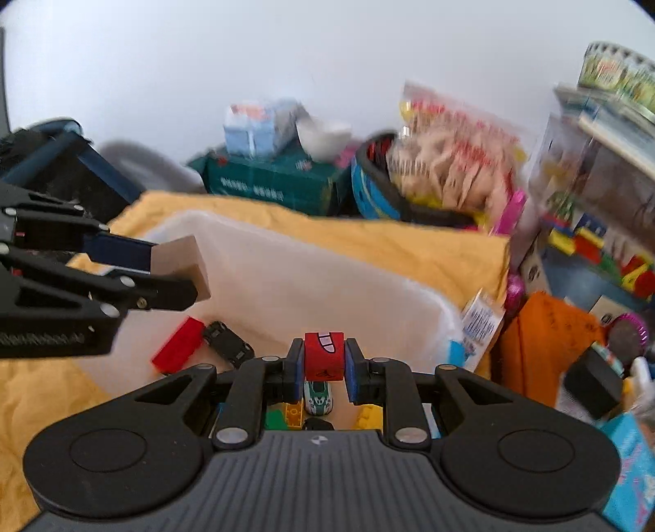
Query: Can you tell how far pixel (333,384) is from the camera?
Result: 31.0cm.
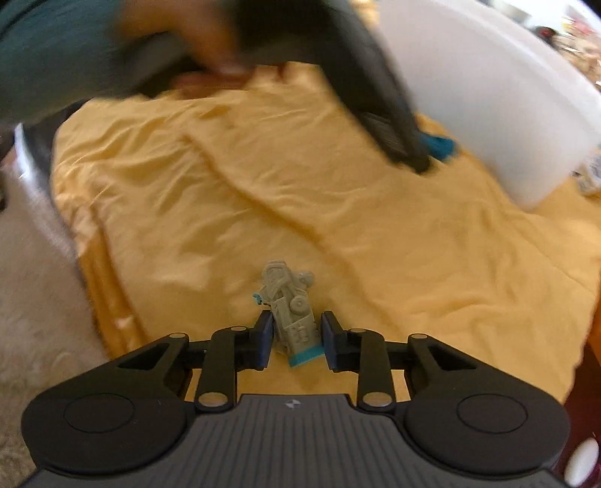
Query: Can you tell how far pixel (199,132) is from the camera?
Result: 23.3cm.
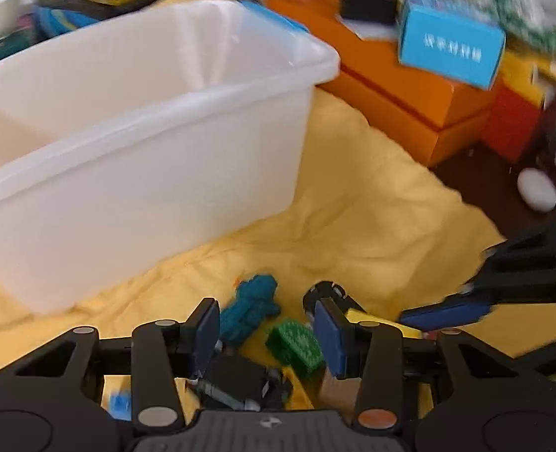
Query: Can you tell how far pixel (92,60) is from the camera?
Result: 27.1cm.
